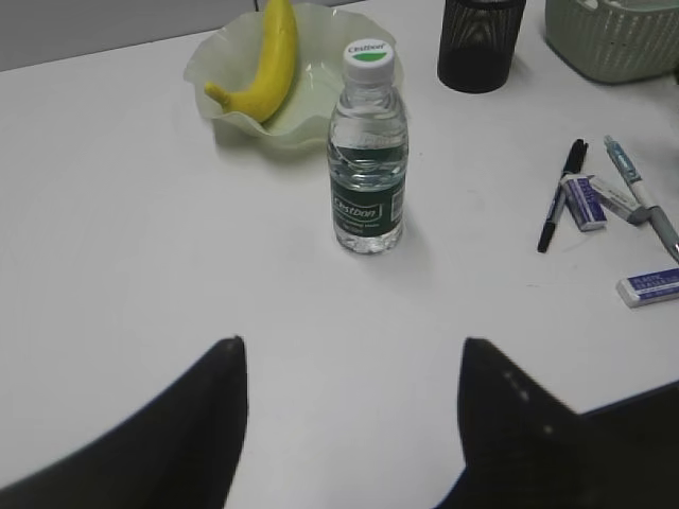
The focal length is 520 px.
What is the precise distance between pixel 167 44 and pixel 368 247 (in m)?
0.40

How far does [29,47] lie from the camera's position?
610 millimetres

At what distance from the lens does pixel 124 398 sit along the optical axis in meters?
0.36

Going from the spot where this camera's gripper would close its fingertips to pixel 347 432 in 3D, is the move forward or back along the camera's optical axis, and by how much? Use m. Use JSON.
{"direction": "forward", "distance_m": 0.222}

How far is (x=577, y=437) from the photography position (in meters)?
0.08

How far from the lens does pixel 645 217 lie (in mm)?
433

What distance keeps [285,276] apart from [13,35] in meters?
0.45

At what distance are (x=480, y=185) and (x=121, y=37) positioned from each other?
46.5 centimetres

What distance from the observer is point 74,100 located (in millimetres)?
579

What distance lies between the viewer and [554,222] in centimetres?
43.5

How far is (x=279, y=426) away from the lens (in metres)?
0.35

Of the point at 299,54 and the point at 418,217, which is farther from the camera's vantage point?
the point at 299,54

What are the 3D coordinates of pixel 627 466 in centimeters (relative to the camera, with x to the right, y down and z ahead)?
(3.8, 3.1, 7.0)

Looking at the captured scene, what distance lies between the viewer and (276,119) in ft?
1.78

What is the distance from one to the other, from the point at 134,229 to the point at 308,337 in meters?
0.19

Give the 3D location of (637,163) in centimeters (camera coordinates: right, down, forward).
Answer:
(27.1, -6.5, 48.1)

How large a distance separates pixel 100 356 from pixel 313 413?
0.16m

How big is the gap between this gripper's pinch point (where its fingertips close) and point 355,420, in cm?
24.3

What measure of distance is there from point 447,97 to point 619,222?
0.702ft

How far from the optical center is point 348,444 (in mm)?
337

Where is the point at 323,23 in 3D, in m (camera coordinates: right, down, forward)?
(-0.019, -0.231, 0.574)

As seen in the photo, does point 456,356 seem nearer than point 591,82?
Yes

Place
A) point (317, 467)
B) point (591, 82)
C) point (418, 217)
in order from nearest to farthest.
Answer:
point (317, 467) → point (418, 217) → point (591, 82)

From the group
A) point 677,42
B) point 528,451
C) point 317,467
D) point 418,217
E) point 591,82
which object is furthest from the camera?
point 591,82

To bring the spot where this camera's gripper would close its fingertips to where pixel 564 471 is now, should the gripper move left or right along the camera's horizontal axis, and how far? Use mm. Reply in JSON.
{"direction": "right", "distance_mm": 27}

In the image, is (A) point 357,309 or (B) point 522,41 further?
(B) point 522,41

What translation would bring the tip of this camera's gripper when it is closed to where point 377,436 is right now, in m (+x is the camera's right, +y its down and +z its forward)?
(0.021, 0.096, 0.220)
